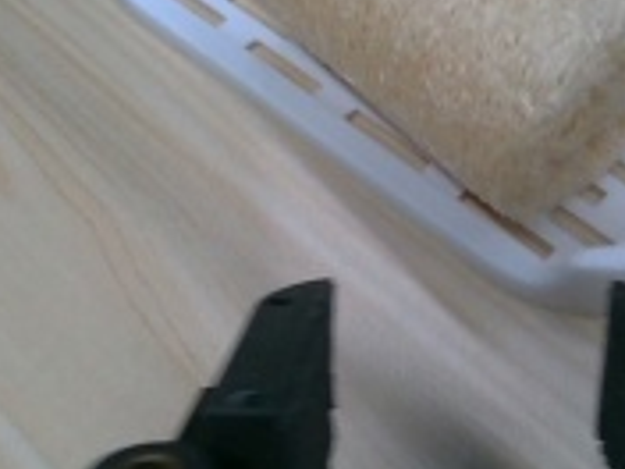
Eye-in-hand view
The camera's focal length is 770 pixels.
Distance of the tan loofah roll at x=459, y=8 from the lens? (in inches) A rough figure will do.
It's 5 in away.
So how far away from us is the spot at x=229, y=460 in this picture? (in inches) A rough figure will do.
The spot at x=229, y=460 sits about 3 in away.
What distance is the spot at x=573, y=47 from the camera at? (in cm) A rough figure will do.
12 cm from the camera.
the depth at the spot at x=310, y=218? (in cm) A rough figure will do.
16 cm.
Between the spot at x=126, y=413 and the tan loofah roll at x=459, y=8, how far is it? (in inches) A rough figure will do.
Just about 4 in.
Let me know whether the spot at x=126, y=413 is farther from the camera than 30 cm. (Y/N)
N
